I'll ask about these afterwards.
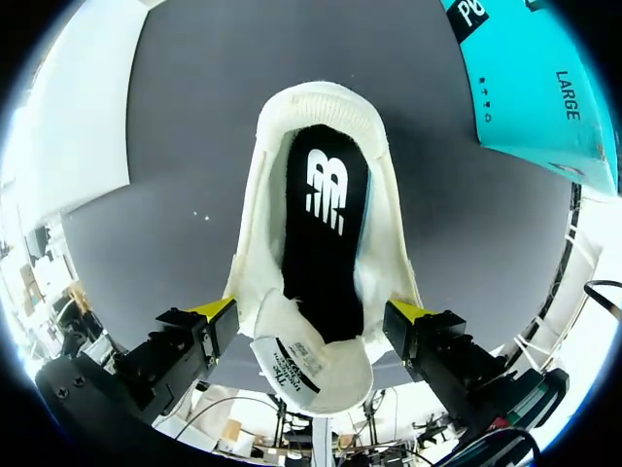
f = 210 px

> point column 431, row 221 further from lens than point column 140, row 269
nope
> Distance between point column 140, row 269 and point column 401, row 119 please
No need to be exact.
roughly 37 cm
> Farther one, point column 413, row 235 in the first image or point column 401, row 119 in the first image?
point column 413, row 235 in the first image
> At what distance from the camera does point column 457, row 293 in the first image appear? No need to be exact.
roughly 21 cm
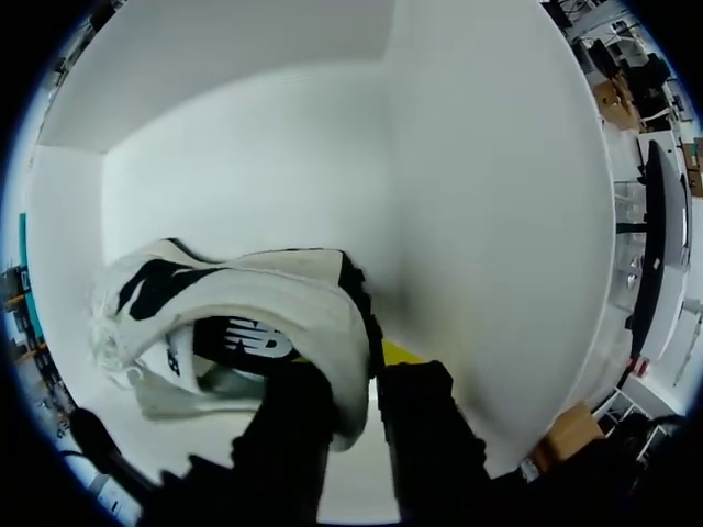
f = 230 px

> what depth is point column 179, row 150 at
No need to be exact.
roughly 14 cm
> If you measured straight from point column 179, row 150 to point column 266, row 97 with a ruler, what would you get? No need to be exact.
roughly 9 cm
